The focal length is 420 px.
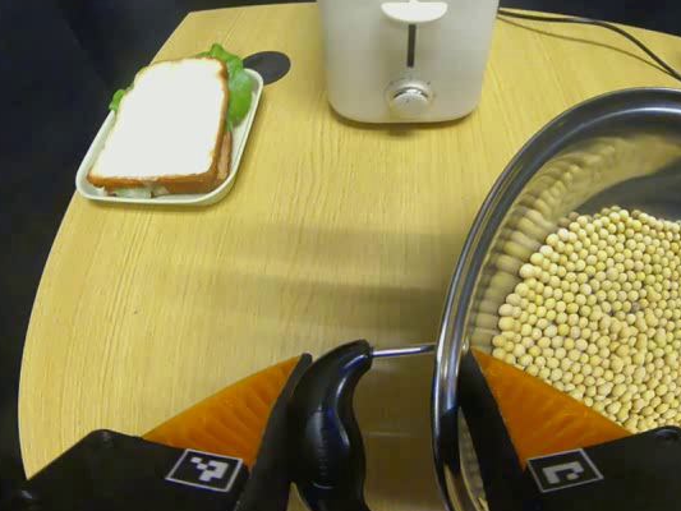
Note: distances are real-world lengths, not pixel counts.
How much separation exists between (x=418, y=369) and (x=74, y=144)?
0.598 m

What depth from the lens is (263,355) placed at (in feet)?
0.772

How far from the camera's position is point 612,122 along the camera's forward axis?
0.483ft

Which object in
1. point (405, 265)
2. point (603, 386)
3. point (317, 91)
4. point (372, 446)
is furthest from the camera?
point (317, 91)

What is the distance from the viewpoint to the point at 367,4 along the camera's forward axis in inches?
7.74

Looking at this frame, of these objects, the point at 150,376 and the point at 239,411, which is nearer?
the point at 239,411

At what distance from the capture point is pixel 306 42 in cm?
36.8

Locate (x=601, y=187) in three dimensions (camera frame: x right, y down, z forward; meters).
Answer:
(0.139, -0.037, 0.184)

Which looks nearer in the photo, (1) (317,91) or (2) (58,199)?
(1) (317,91)

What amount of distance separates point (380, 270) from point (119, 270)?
186mm

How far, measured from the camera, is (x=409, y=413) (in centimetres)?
21.3

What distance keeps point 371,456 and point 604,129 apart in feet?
0.742

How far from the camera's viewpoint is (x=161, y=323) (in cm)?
24.8

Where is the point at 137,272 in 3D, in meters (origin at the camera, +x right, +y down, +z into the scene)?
(-0.144, 0.019, 0.266)

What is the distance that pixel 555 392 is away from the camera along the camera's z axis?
10.7 centimetres

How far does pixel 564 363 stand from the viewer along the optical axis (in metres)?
0.170

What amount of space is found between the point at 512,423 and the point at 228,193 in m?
0.253
